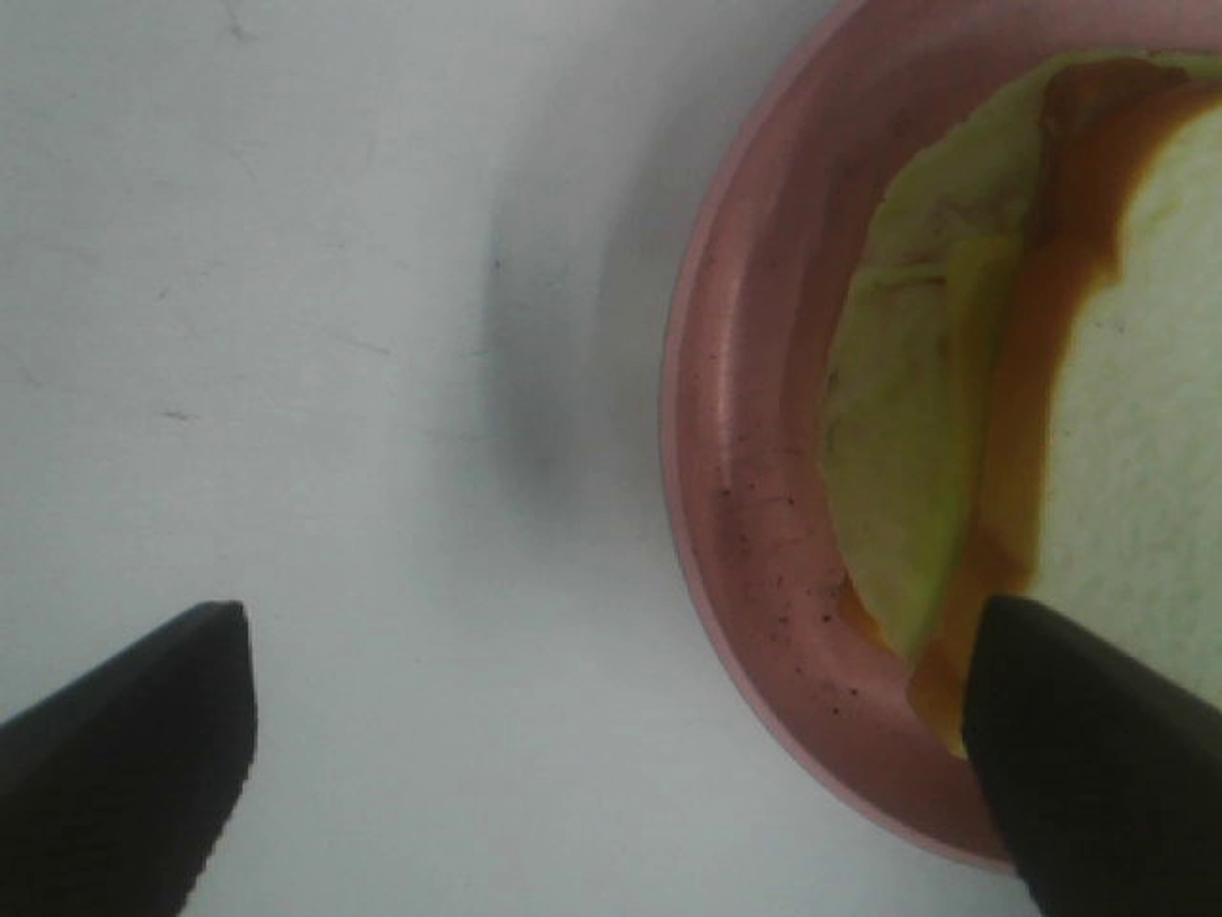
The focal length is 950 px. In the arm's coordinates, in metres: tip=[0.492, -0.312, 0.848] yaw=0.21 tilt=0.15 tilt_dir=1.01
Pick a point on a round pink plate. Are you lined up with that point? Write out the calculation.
Round pink plate: pixel (736, 518)
Spot straight below the gripper: (555, 452)
Offset right in the picture ≈ 0.040 m
Offset up in the picture ≈ -0.014 m
Picture right, in the arm's axes = (cos(yaw), sin(yaw)) = (cos(0.21), sin(0.21)) = (0.978, 0.208)
Picture up, in the arm's axes = (-sin(yaw), cos(yaw)) = (-0.208, 0.978)
Move = offset right × picture right + offset up × picture up = 0.040 × (0.978, 0.208) + (-0.014) × (-0.208, 0.978) = (0.042, -0.005) m
Goal = tip + move = (0.492, -0.312) + (0.042, -0.005) = (0.534, -0.317) m
Distance to move = √(0.042² + (-0.005)²) = 0.042 m
Lined up (within 0.02 m)? 0.042 ≥ 0.02, so no
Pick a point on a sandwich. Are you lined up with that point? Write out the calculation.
Sandwich: pixel (1137, 402)
Spot straight below the gripper: (555, 452)
Offset right in the picture ≈ 0.098 m
Offset up in the picture ≈ 0.023 m
Picture right, in the arm's axes = (cos(yaw), sin(yaw)) = (cos(0.21), sin(0.21)) = (0.978, 0.208)
Picture up, in the arm's axes = (-sin(yaw), cos(yaw)) = (-0.208, 0.978)
Move = offset right × picture right + offset up × picture up = 0.098 × (0.978, 0.208) + 0.023 × (-0.208, 0.978) = (0.091, 0.043) m
Goal = tip + move = (0.492, -0.312) + (0.091, 0.043) = (0.583, -0.269) m
Distance to move = √(0.091² + 0.043²) = 0.101 m
Lined up (within 0.02 m)? 0.101 ≥ 0.02, so no
